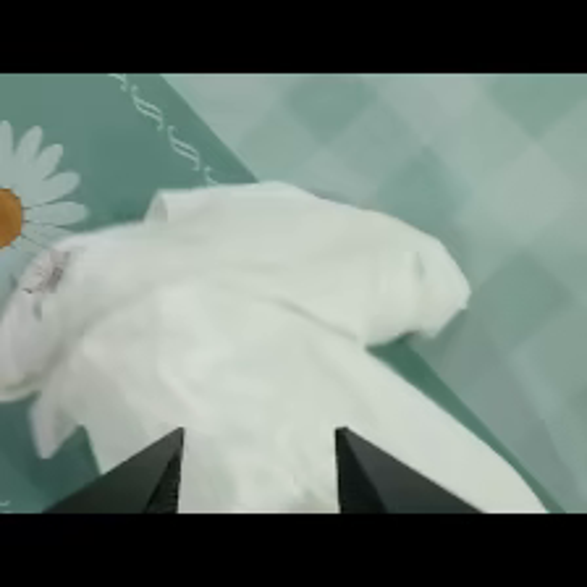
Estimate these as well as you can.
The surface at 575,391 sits 0.310m from the camera.
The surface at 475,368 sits 0.320m from the camera.
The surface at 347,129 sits 0.334m from the camera.
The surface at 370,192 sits 0.332m from the camera.
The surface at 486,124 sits 0.319m from the camera.
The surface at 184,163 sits 0.356m from the camera.
